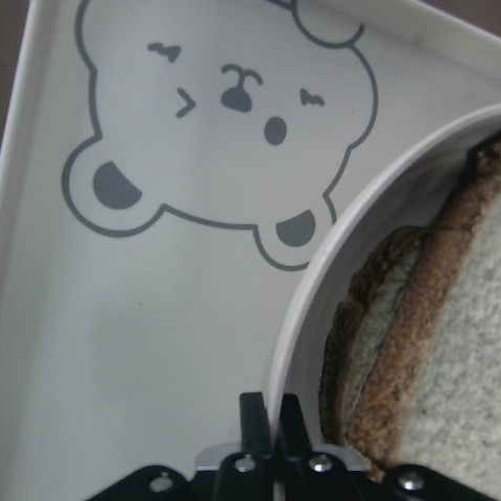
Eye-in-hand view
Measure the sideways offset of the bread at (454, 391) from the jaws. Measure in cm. 7 cm right
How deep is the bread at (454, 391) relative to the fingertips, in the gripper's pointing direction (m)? 0.02 m
